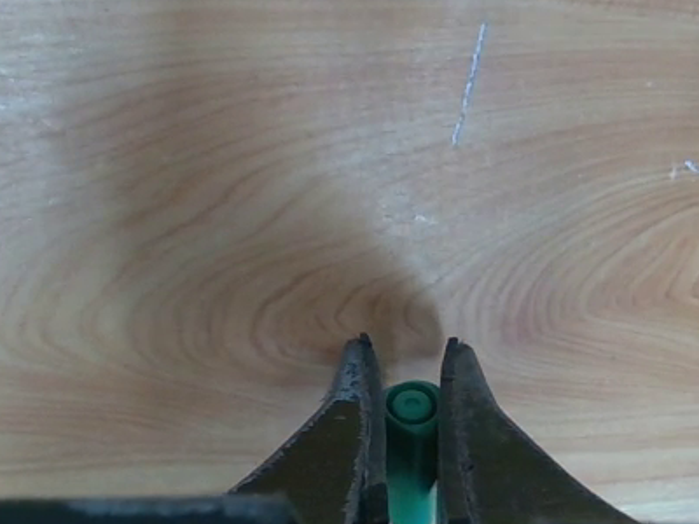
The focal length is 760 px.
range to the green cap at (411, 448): 12 centimeters
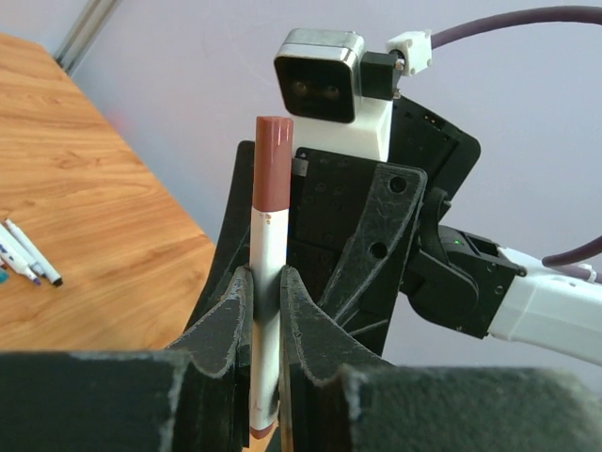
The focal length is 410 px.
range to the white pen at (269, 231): 13 centimeters
